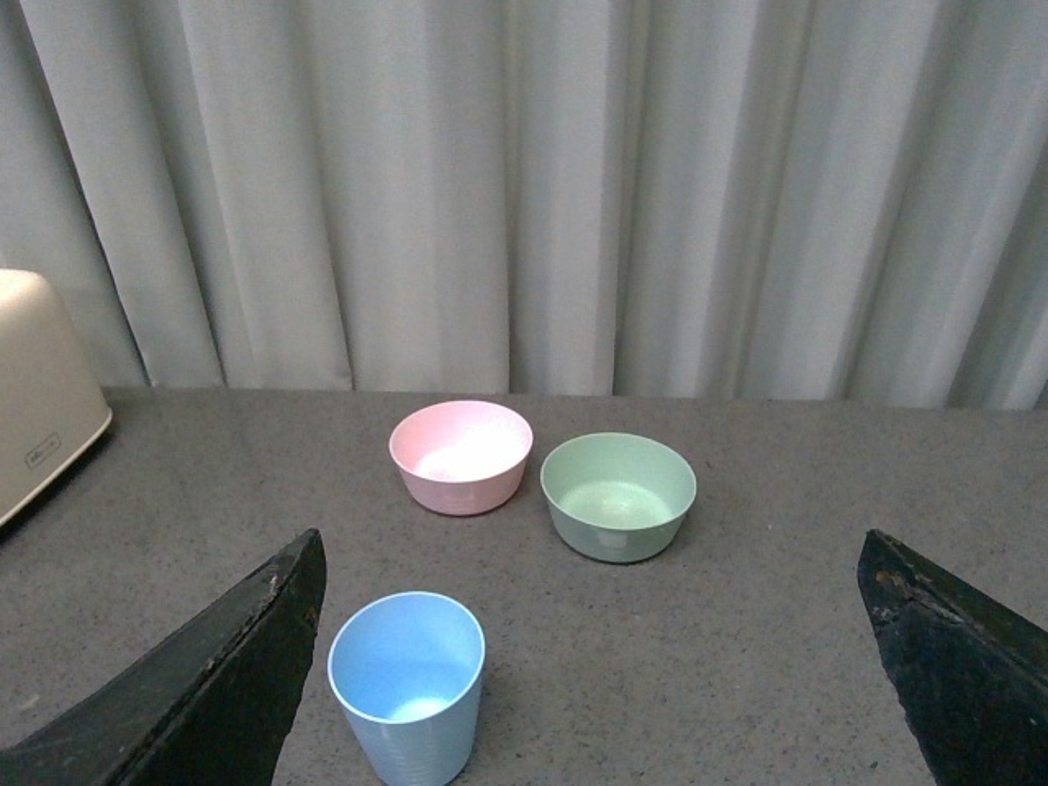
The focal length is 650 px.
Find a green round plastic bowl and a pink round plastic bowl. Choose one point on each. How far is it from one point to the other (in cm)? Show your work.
Green round plastic bowl: at (619, 490), depth ≈ 54.9 cm
Pink round plastic bowl: at (460, 451), depth ≈ 60.1 cm
Gap in the image plane ≈ 14.2 cm
Depth gap = 60.1 − 54.9 = 5.2 cm
Distance = √(gap in the image plane² + depth gap²) = √(14.2² + 5.2²) = 15.1 cm
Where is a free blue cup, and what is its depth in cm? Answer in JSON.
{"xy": [405, 659], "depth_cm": 37.1}
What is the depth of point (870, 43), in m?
0.543
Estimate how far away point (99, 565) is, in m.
0.489
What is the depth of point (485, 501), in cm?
52.5
